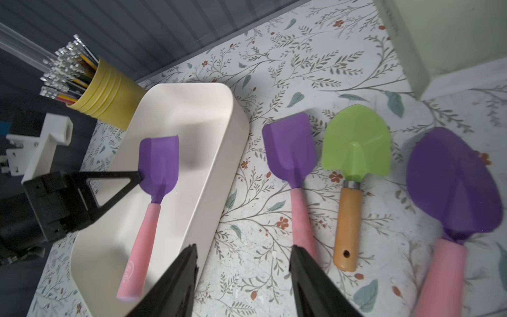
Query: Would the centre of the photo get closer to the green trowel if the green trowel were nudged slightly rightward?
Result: no
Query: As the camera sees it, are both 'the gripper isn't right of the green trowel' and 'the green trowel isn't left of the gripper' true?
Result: yes
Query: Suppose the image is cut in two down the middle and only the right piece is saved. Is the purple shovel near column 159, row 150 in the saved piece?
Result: no
